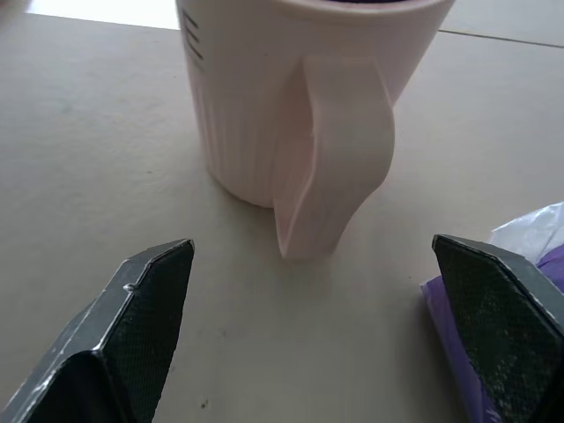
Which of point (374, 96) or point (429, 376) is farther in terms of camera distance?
point (429, 376)

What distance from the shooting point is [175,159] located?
0.474ft

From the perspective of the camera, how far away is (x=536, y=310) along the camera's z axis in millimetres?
62

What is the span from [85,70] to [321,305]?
150 mm

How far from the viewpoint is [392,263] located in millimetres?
130

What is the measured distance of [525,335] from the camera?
64mm

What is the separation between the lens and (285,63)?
7.7 centimetres

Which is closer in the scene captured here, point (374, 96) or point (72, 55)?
point (374, 96)

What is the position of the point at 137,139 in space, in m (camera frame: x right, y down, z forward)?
(-0.059, -0.031, 0.147)

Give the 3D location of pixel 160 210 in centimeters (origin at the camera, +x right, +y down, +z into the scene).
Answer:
(-4.5, 0.0, 13.3)

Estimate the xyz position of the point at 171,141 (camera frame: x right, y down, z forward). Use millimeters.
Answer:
(-45, -30, 148)

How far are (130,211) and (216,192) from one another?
33 millimetres

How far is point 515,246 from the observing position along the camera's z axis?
0.392ft

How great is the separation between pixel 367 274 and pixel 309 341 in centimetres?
3.2

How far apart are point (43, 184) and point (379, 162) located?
0.412 ft

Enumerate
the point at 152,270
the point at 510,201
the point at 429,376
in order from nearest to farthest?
the point at 152,270, the point at 429,376, the point at 510,201

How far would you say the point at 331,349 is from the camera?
11.5 centimetres

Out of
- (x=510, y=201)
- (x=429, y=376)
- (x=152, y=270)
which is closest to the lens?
(x=152, y=270)

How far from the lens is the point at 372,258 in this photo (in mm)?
131

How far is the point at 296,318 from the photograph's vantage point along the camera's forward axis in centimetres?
11.8

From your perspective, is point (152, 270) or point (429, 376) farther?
point (429, 376)

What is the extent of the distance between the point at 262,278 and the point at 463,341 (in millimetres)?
65
